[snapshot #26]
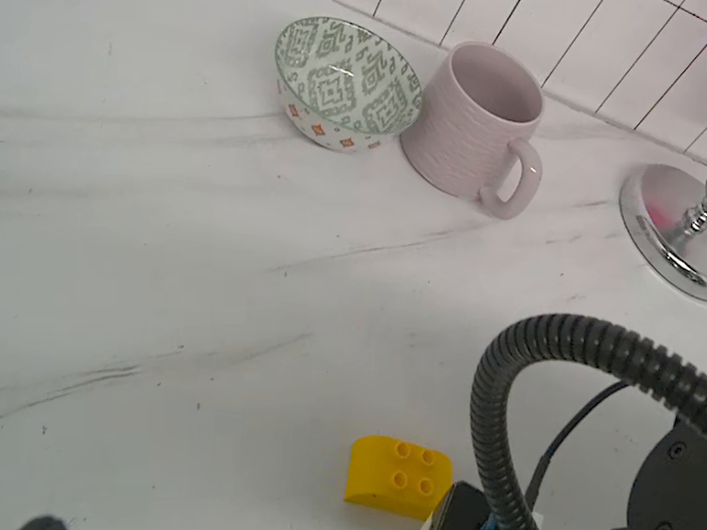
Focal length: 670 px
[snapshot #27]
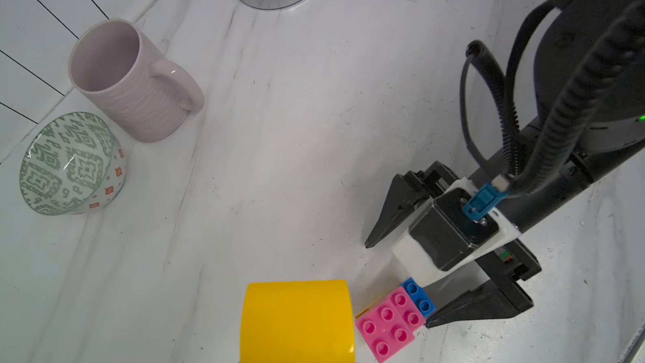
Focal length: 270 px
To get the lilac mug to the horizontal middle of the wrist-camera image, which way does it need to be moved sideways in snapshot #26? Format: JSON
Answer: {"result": "left"}
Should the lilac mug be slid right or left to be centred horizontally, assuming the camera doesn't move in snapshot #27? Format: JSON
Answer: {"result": "right"}
